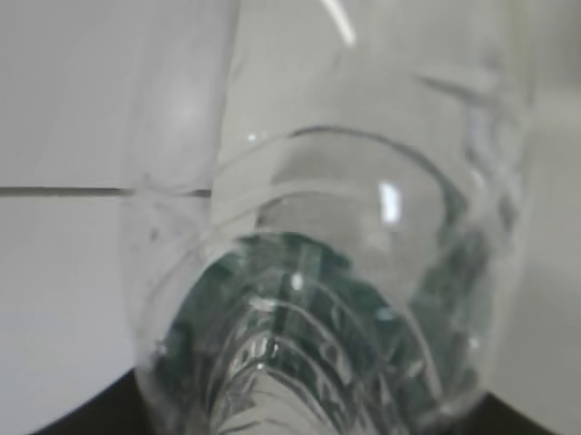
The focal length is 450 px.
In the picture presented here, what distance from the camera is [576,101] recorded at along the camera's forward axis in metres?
0.205

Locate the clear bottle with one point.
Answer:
[327, 272]

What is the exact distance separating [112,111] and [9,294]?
0.163 meters

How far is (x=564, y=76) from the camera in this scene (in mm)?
209

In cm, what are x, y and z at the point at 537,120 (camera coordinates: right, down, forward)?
(12.0, -4.0, 21.9)

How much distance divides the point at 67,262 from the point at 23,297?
0.134 feet

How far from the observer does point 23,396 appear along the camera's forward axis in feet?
1.262

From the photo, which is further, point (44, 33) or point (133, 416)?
point (44, 33)

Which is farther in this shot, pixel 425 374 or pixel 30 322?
pixel 30 322

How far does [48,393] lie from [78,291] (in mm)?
100

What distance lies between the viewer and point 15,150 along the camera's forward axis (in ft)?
1.058

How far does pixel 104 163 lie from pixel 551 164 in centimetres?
31.5

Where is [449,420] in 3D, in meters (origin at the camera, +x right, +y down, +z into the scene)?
(0.025, 0.034, 0.070)

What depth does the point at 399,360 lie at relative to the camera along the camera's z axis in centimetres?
9.3

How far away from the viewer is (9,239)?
33.8cm

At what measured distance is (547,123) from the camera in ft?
0.705

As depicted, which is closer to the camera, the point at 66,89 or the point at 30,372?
the point at 66,89

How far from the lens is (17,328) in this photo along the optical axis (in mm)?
362
